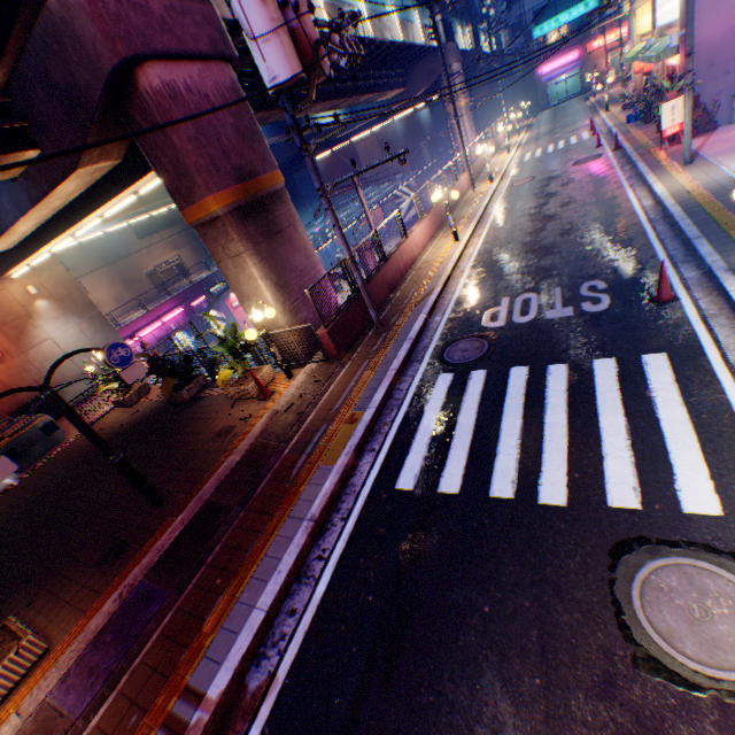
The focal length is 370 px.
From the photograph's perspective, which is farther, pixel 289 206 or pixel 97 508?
pixel 289 206

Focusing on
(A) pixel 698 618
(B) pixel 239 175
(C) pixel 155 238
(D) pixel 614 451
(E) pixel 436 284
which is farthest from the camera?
(C) pixel 155 238

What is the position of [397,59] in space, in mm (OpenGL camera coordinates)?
(2218, 22471, -26781)

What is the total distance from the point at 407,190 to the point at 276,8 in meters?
43.5

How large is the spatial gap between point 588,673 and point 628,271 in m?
8.62

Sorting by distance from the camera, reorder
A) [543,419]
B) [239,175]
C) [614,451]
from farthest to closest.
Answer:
[239,175]
[543,419]
[614,451]

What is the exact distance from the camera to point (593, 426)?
5.63 meters

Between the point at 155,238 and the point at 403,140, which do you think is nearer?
the point at 403,140

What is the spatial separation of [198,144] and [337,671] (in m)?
10.8

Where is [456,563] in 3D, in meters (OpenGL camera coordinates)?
(1.14, -2.52, -4.73)

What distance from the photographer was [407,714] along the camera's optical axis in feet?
12.1

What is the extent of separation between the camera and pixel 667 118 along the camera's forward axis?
1430cm

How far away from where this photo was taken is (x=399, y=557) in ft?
16.7

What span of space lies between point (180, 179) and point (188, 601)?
9.25 m

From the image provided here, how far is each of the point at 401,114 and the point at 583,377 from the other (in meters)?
37.8

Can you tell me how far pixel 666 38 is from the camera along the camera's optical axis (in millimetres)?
16328

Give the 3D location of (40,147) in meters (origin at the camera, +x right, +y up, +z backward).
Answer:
(-8.58, 5.77, -9.65)

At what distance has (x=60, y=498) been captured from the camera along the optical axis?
9859 mm

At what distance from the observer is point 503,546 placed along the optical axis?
15.3 ft

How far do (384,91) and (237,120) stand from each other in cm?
2408

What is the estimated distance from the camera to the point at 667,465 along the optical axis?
470cm

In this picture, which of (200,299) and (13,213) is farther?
(200,299)

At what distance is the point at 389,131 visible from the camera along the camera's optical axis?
44.2 meters
